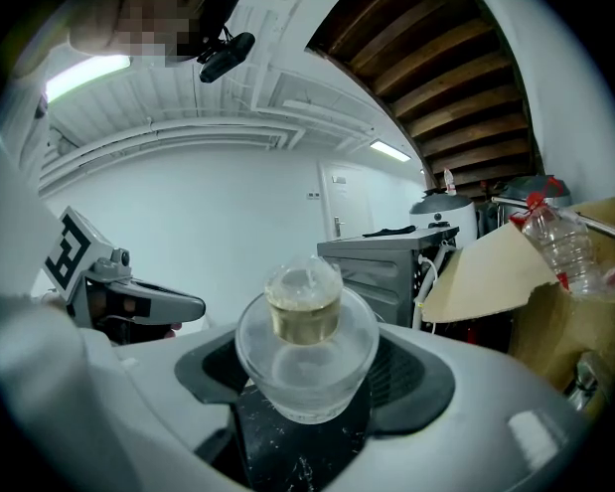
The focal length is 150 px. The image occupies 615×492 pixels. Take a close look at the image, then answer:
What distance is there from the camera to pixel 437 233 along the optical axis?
40.8cm

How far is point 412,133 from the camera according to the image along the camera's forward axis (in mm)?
1127

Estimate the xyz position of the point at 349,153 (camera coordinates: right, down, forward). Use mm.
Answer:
(778, -1732, 2483)

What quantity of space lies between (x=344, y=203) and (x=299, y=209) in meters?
0.873

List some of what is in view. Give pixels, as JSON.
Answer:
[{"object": "small clear bottle", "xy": [306, 338]}, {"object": "empty plastic bottle", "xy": [559, 242]}]

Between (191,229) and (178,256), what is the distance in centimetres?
36.2

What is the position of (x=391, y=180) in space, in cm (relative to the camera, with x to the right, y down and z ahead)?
(207.7, -162.0, 321.8)

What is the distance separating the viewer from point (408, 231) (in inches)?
31.20

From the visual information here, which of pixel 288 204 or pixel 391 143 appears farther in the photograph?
pixel 391 143

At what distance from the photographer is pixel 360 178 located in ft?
8.915

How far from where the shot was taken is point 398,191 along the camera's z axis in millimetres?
3337

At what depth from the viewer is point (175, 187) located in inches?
54.45

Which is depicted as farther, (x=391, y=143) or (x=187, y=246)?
(x=391, y=143)

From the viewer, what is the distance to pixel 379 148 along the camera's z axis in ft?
7.259

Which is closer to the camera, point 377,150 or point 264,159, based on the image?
point 264,159

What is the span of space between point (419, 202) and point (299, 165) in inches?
69.77

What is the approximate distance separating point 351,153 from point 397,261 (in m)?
2.970

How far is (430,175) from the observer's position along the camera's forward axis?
1439mm
